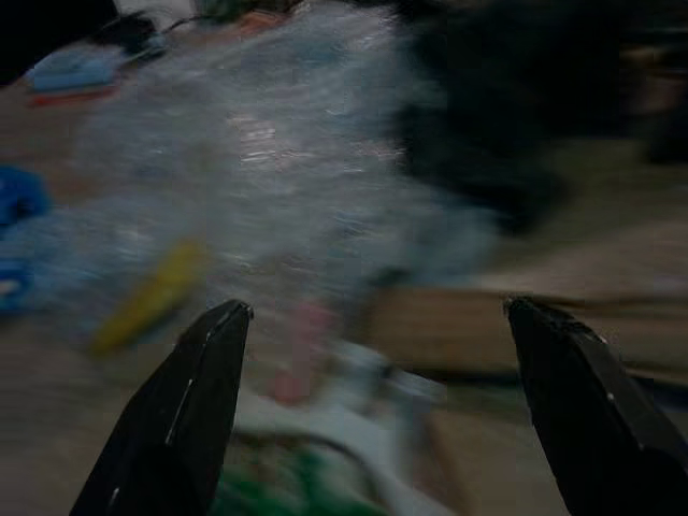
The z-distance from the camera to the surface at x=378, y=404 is 16.2 centimetres.
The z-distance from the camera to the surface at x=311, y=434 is 15.6 centimetres.
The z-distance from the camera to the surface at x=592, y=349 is 7.8 centimetres.
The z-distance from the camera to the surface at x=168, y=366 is 7.8 centimetres.
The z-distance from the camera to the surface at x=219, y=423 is 8.5 centimetres.
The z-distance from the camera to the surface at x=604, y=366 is 7.4 centimetres.
